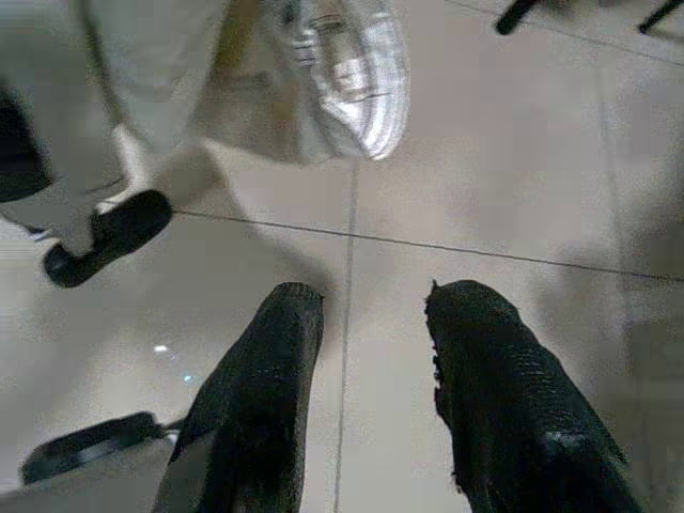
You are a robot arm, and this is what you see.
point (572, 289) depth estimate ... 83.6 centimeters
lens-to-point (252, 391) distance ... 6.4 centimeters
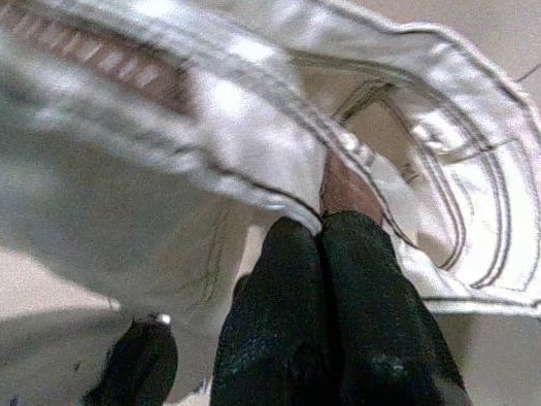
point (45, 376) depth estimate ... 31.2 centimeters
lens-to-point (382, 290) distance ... 6.7 centimeters
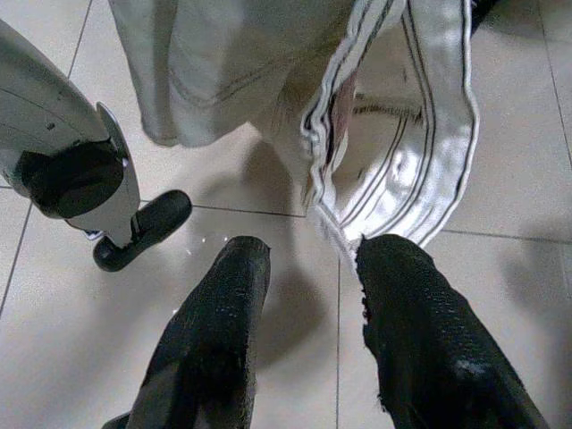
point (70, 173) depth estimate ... 30.4 centimeters
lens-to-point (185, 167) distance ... 68.4 centimeters
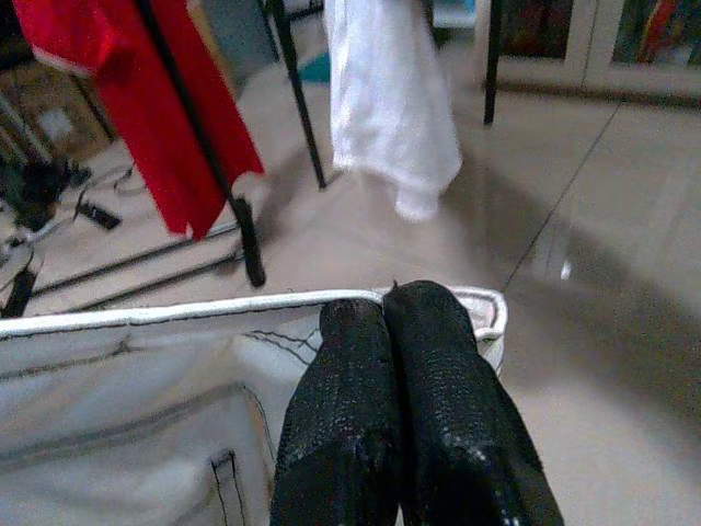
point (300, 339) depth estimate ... 10.0 centimeters
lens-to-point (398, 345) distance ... 7.8 centimeters
